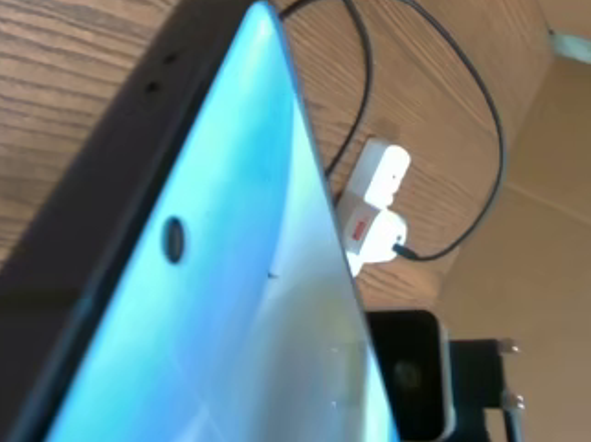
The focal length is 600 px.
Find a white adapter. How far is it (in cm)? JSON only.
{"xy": [373, 230], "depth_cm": 52.8}
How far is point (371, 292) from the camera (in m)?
0.707
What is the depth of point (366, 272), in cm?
67.2
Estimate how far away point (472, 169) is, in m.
0.811
